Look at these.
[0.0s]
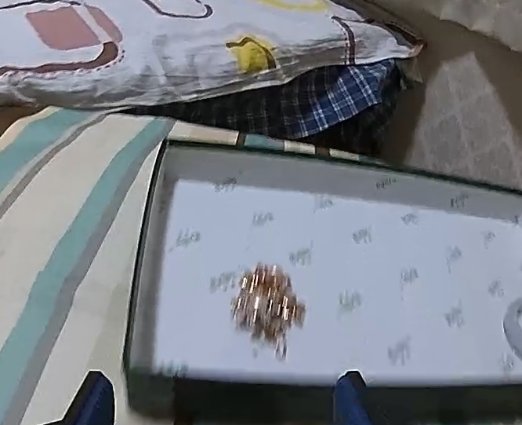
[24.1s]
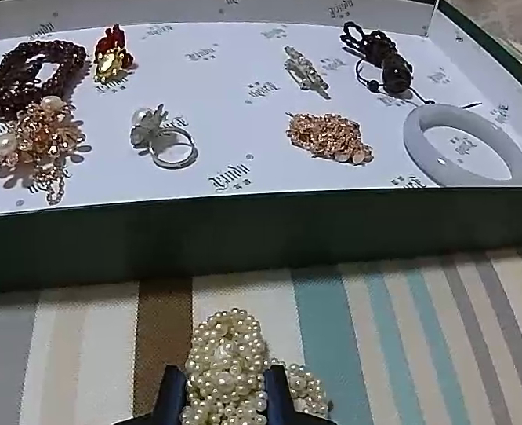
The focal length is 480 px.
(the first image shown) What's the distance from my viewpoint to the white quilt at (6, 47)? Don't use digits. fifty-three centimetres
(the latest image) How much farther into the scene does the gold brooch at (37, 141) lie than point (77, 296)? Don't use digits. four centimetres
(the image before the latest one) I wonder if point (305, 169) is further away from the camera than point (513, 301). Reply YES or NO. YES
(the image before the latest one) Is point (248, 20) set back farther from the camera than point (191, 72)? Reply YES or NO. YES
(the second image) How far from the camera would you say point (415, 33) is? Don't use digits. thirty-four centimetres
